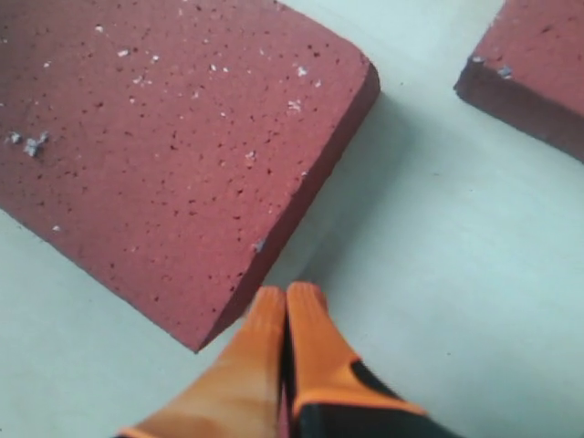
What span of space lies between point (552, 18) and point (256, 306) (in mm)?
121

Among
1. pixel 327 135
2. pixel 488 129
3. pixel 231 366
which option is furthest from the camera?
pixel 488 129

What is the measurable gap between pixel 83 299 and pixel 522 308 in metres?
0.202

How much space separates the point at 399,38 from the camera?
0.634 feet

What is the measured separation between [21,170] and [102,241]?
1.77 inches

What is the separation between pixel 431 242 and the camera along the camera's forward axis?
19.1 centimetres

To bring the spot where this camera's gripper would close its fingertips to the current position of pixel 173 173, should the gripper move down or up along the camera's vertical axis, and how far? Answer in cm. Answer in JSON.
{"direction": "up", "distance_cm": 4.1}

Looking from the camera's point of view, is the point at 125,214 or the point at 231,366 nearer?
the point at 231,366

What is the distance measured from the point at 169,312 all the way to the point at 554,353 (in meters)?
0.152

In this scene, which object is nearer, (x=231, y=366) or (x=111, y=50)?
(x=231, y=366)

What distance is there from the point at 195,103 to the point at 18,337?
0.166 metres

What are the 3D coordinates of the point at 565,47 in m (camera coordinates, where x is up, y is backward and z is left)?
(0.045, -0.135, -0.081)

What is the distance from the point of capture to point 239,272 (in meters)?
0.159

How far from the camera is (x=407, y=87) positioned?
19.3cm

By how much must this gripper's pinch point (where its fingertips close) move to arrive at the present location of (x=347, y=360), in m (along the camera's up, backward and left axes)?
(0.003, 0.039, -0.011)

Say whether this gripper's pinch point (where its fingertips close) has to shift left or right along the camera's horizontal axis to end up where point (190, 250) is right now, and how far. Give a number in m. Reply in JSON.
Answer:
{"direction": "left", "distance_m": 0.036}

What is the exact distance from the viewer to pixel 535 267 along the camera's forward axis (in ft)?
0.599

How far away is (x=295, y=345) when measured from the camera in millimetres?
89

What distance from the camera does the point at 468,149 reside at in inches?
7.39

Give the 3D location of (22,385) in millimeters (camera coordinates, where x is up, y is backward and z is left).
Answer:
(-96, -235, 139)

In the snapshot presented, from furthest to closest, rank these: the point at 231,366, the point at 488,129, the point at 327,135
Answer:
1. the point at 488,129
2. the point at 327,135
3. the point at 231,366

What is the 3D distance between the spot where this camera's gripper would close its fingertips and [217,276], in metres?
0.048

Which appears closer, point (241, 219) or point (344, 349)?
point (344, 349)

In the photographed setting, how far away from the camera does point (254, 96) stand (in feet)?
0.519

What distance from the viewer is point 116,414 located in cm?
22.3

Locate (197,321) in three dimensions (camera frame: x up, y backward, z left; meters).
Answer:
(-0.044, -0.162, 0.034)
